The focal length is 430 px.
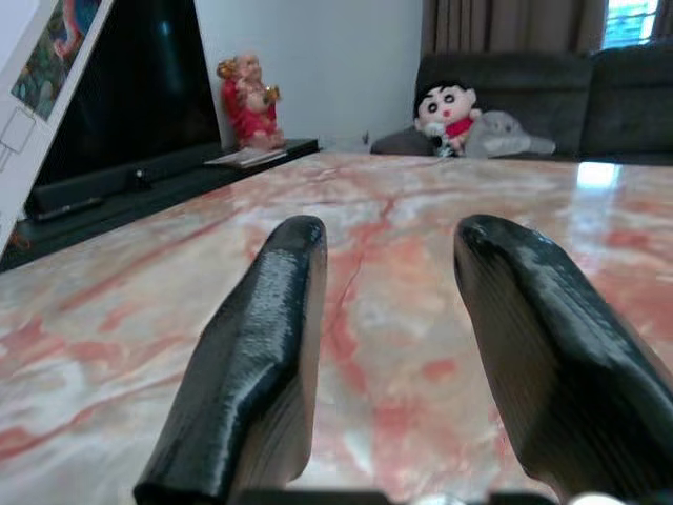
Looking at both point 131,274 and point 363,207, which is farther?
point 363,207

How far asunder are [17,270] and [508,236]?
1.990 feet

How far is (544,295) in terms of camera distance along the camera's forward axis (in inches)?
2.48

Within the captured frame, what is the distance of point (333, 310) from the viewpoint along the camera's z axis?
1.177 feet

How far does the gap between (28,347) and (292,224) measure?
0.374 meters

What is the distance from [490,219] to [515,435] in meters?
0.041

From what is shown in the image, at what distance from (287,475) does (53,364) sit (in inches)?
13.43

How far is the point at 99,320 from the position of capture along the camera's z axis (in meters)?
0.383

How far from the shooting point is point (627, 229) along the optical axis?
0.462m

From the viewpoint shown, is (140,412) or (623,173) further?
(623,173)

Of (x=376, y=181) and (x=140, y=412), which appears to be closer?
(x=140, y=412)

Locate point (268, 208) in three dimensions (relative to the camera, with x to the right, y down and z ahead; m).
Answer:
(-0.102, -0.053, 0.639)

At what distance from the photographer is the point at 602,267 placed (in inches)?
15.40

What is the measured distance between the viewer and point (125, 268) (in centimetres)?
48.6

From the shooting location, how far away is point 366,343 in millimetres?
315

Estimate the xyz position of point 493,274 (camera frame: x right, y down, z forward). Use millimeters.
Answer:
(28, 5, 76)

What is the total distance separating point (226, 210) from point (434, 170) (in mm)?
367

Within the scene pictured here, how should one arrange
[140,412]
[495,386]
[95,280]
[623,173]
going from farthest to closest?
[623,173], [95,280], [140,412], [495,386]

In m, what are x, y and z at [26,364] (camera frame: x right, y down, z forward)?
(-0.242, 0.094, 0.331)

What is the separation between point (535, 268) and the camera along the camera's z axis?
0.223ft

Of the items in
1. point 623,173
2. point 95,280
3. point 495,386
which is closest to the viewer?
point 495,386

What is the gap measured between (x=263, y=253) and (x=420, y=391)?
0.728 feet

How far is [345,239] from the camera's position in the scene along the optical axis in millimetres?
501
